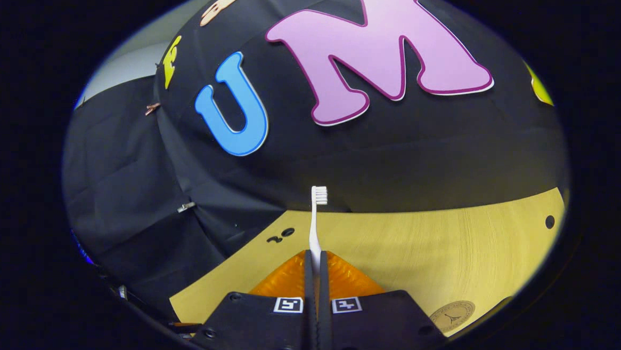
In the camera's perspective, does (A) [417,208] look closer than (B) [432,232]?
No

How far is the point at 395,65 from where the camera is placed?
19.9cm

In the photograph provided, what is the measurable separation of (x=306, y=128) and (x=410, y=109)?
0.224m

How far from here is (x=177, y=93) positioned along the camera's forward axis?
19.04 inches

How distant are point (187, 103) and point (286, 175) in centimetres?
52.6

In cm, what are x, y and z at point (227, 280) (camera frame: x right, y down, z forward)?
(-23.9, 34.5, 36.0)

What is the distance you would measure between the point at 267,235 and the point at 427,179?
0.568 metres

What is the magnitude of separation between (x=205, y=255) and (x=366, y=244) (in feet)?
3.295

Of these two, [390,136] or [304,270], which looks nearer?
[304,270]

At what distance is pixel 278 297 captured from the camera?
6.1 cm

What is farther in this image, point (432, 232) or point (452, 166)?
point (432, 232)

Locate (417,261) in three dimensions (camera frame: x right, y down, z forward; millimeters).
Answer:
(220, 199, 256)

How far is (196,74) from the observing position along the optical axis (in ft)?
1.267

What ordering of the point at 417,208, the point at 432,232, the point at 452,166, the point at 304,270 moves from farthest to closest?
the point at 417,208 > the point at 432,232 > the point at 452,166 > the point at 304,270

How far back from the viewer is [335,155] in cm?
38.7

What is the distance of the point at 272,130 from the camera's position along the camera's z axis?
16.49 inches

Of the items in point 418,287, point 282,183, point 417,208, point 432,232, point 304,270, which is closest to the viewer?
point 304,270

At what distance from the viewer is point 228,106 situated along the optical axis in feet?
1.387

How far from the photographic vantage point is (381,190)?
39.7cm

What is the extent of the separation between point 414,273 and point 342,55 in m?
0.476

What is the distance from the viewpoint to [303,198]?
1.881 feet

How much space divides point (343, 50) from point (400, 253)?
0.471 m

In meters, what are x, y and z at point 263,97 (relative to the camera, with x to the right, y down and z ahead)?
(-0.112, -0.209, 0.360)
